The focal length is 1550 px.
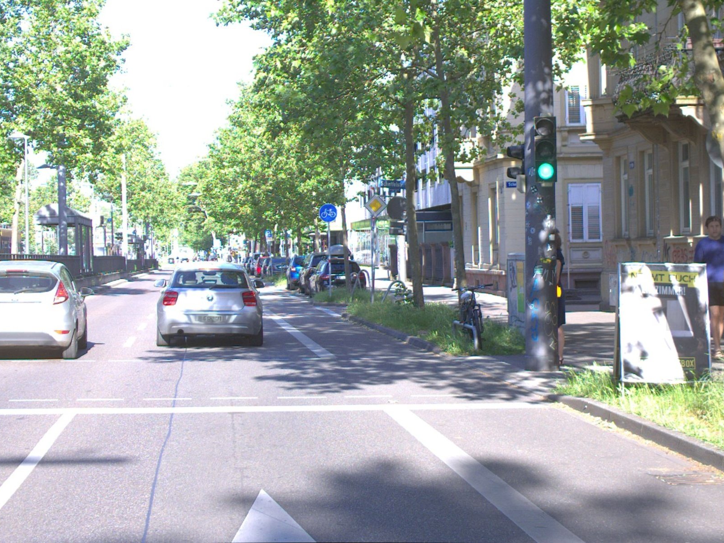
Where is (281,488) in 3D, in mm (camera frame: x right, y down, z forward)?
(-531, 1415, 10181)

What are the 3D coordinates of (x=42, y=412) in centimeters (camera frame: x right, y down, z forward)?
(-317, 139, 1532)

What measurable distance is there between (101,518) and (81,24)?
131 ft

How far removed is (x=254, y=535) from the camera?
27.5ft

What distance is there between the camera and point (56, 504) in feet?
31.0

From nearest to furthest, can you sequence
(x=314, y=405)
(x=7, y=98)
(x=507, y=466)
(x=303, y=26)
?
(x=507, y=466) → (x=314, y=405) → (x=303, y=26) → (x=7, y=98)

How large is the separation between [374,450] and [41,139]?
36.6m

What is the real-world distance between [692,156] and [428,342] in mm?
9178

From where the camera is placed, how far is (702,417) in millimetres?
13714

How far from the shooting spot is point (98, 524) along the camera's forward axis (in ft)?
28.9

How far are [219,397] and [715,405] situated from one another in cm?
568

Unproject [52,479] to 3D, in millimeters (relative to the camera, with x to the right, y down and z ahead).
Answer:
(-2127, 1421, 10616)

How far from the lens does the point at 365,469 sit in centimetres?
1113

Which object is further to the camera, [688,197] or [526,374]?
[688,197]

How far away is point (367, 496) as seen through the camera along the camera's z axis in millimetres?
9923

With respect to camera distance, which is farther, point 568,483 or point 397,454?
point 397,454

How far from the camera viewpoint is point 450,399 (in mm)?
16525

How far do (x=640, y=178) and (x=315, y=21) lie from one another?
1070 centimetres

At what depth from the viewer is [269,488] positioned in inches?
402

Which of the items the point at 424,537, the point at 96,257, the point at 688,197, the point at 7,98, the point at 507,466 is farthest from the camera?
the point at 96,257

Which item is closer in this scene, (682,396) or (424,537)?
(424,537)

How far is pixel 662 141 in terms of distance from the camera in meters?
32.9

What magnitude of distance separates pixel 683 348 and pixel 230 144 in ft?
198
